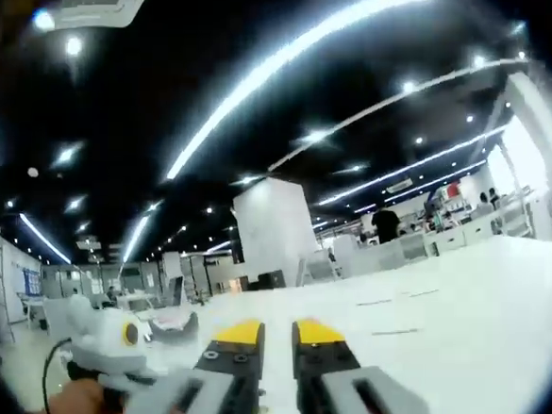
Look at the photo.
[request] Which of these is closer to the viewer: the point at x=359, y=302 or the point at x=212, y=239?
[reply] the point at x=359, y=302
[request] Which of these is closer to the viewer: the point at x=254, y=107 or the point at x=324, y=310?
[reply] the point at x=324, y=310
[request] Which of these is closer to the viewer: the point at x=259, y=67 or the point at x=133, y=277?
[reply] the point at x=259, y=67
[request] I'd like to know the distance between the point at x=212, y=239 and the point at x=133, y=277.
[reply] about 9.7 ft
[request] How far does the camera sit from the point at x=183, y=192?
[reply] about 12.2 ft
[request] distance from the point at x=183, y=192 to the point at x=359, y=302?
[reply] about 12.6 ft
